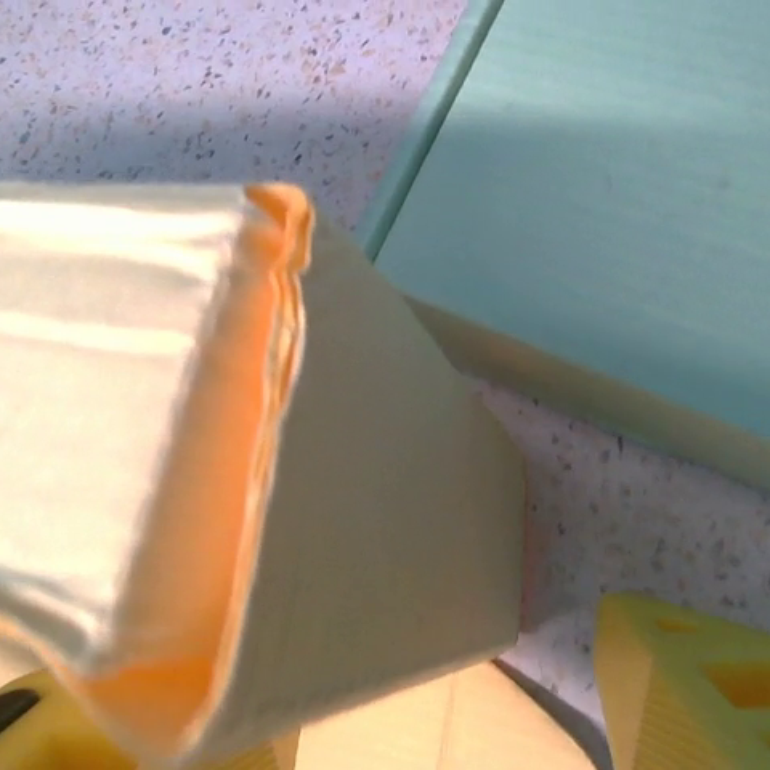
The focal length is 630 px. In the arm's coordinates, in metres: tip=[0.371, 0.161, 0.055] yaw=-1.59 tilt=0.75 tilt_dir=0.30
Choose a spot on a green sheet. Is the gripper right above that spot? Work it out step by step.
Green sheet: pixel (713, 209)
Where the gripper would land: (451, 624)
Offset right in the image ~ 0.043 m
Offset up in the image ~ 0.061 m
Image right, in the arm's axes = (cos(yaw), sin(yaw)) = (cos(-1.59), sin(-1.59)) = (-0.019, -1.000)
Image up, in the arm's axes = (-sin(yaw), cos(yaw)) = (1.000, -0.019)
Move = offset right * image right + offset up * image up = 0.043 * (-0.019, -1.000) + 0.061 * (1.000, -0.019) = (0.060, -0.044) m
Goal = tip + move = (0.371, 0.161) + (0.060, -0.044) = (0.431, 0.117) m
Length of the move = sqrt(0.060**2 + (-0.044)**2) = 0.074 m
Lined up (within 0.02 m)? 0.074 >= 0.02, so no
